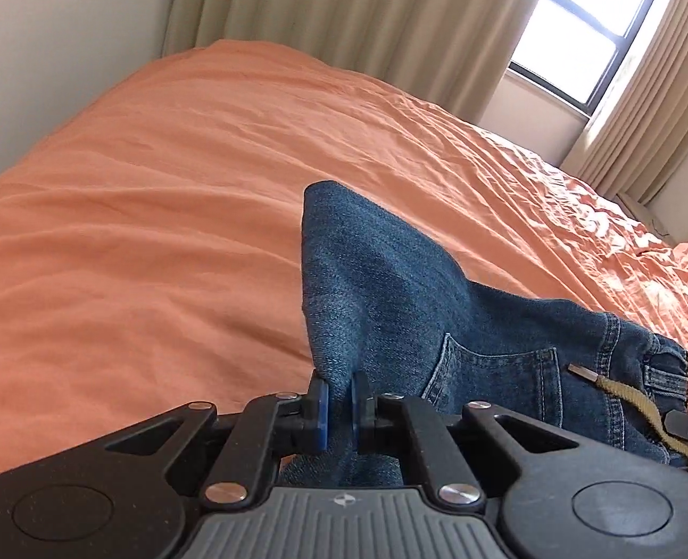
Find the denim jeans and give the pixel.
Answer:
[396, 295]

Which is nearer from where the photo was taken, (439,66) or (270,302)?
(270,302)

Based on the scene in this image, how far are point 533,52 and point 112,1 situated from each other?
1.86m

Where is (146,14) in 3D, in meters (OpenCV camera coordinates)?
(-0.795, -1.065, 1.193)

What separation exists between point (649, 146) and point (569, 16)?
79.6cm

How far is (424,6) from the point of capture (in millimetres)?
1323

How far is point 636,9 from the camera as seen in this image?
127.2cm

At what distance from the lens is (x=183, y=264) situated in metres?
0.36

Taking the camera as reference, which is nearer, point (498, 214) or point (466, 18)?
point (498, 214)

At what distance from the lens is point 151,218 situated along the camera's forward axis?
40.4 centimetres

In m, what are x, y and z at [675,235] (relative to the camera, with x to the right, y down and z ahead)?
(1.775, -0.237, 1.579)

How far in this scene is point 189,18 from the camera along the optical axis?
4.644 ft

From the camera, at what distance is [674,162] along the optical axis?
1.62 metres

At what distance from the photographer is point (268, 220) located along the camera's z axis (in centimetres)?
42.4

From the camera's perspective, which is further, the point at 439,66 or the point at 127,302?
the point at 439,66

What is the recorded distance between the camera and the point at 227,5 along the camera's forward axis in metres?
1.40

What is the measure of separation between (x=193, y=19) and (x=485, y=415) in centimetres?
193.7
